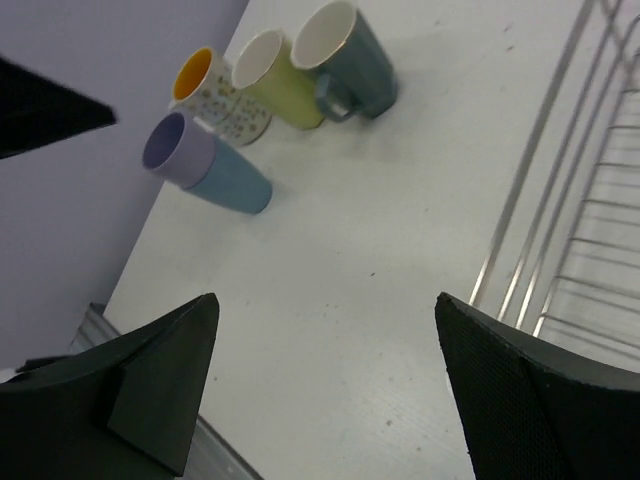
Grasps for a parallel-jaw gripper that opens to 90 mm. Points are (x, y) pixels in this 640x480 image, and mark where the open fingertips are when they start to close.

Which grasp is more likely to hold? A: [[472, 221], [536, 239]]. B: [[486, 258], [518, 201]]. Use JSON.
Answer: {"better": "A", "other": "too_narrow"}

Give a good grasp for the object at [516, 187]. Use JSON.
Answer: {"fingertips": [[484, 231], [519, 239]]}

